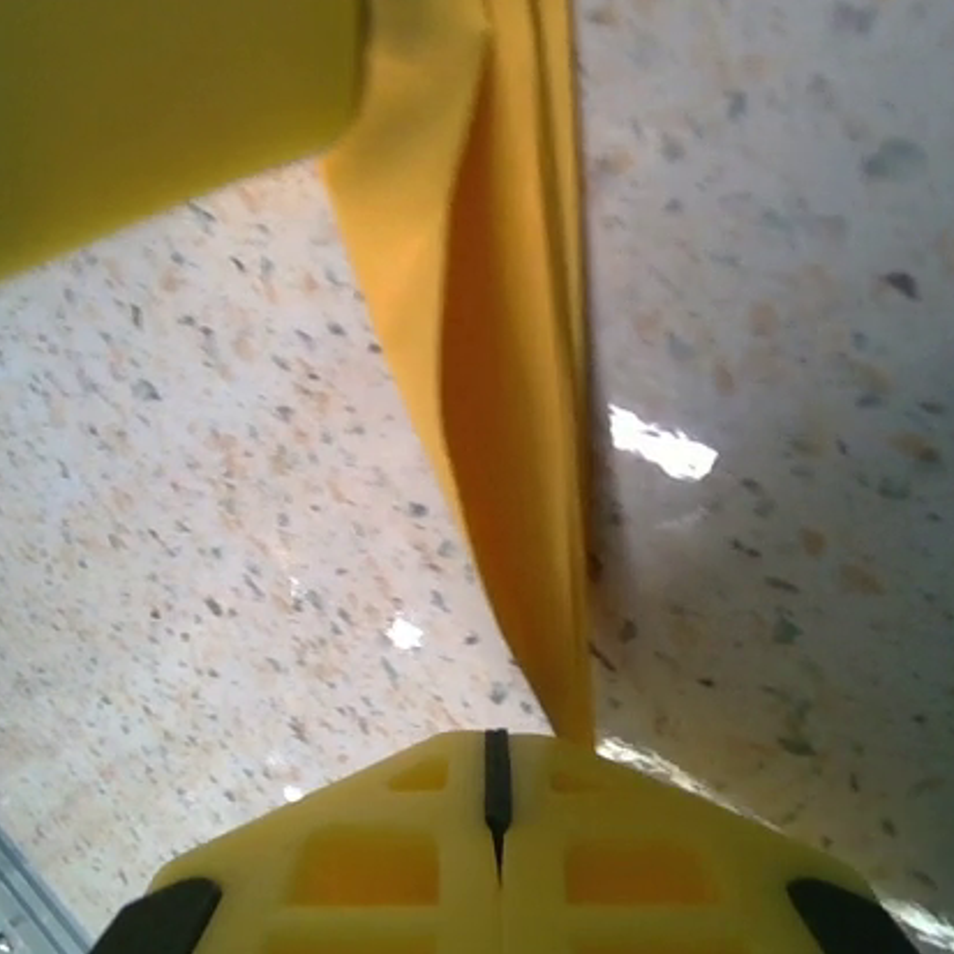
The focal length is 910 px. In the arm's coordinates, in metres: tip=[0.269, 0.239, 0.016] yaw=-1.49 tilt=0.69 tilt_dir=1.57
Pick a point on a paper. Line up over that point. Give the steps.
Paper: at (486, 345)
Where the gripper would land: (564, 724)
Offset right in the image ≈ -0.003 m
Offset up in the image ≈ 0.044 m
Image right, in the arm's axes = (cos(yaw), sin(yaw)) = (cos(-1.49), sin(-1.49)) = (0.081, -0.997)
Image up, in the arm's axes = (-sin(yaw), cos(yaw)) = (0.997, 0.081)
Move = offset right · image right + offset up · image up = -0.003 · (0.081, -0.997) + 0.044 · (0.997, 0.081) = (0.044, 0.007) m
Target = tip + move = (0.269, 0.239) + (0.044, 0.007) = (0.313, 0.246) m
Length of the move = √(0.044² + 0.007²) = 0.045 m
Already lined up (within 0.02 m)? 0.045 ≥ 0.02, so no
